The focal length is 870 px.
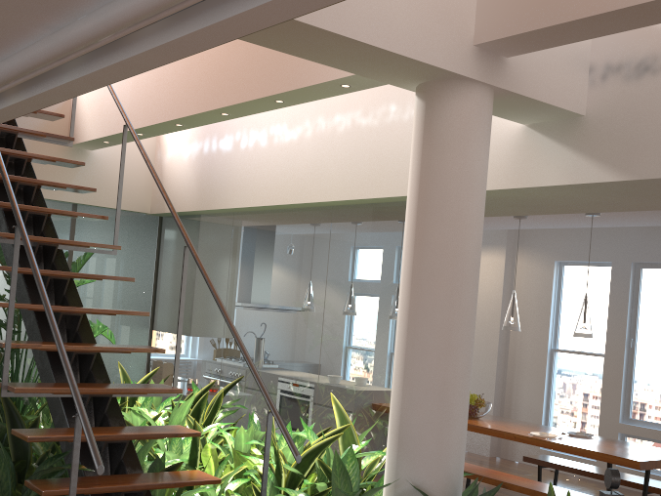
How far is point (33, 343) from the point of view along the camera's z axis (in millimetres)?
3801

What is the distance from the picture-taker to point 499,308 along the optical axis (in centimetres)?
1020

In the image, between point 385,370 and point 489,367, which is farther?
point 489,367

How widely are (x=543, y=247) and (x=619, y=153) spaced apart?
6281mm

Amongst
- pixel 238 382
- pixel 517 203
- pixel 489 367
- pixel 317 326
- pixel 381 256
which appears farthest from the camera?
pixel 489 367

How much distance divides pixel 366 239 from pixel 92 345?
1931 mm

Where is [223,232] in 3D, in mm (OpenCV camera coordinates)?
(-822, -114, 6639)

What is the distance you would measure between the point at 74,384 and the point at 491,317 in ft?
25.7

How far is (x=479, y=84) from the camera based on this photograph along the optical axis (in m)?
3.56

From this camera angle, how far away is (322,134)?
217 inches

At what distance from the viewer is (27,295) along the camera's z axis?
4193 mm

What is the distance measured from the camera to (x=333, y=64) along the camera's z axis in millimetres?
3472

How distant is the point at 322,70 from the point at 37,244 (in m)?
1.68

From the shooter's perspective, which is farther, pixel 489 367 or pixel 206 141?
pixel 489 367

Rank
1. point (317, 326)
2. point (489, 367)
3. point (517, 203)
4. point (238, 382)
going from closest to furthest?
point (517, 203) → point (317, 326) → point (238, 382) → point (489, 367)

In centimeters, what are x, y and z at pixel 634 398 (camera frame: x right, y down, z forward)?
(314, 156, 891)

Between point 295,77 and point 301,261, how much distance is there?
1.65 m

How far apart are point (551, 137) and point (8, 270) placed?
8.64ft

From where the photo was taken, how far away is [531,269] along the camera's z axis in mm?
10050

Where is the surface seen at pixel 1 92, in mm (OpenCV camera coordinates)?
(-1264, -597, 3357)

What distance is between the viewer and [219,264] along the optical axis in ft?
21.8

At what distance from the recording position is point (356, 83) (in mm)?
4240

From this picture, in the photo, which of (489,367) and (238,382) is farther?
(489,367)
